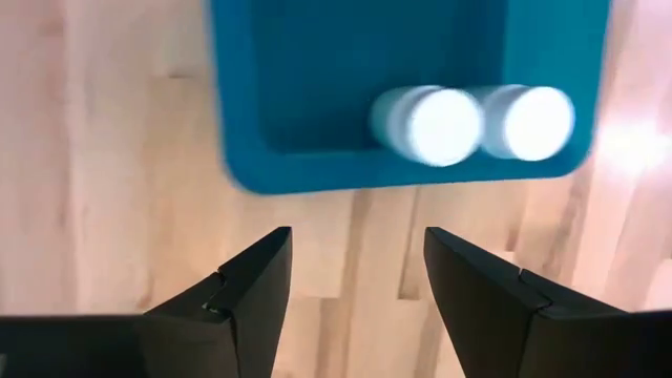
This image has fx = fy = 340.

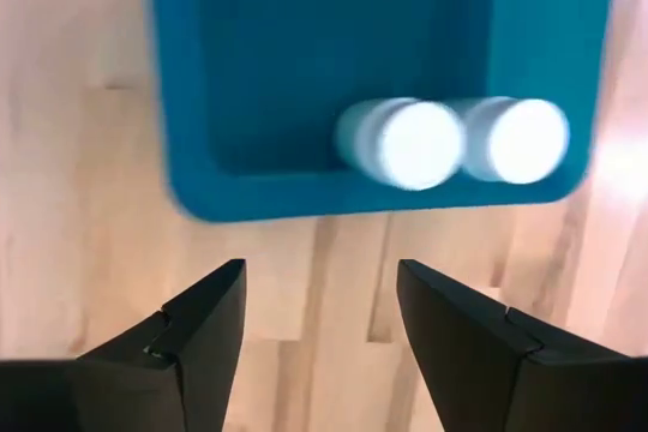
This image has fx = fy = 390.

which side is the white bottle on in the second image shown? right
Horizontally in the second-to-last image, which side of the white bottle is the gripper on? left
